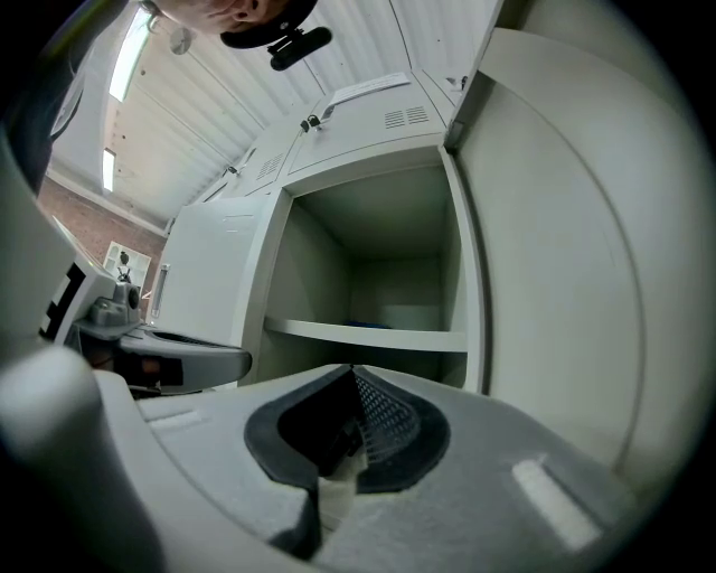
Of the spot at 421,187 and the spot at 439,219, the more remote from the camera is the spot at 439,219.
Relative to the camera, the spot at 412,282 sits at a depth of 51.8 cm.
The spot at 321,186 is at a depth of 24.1 cm.
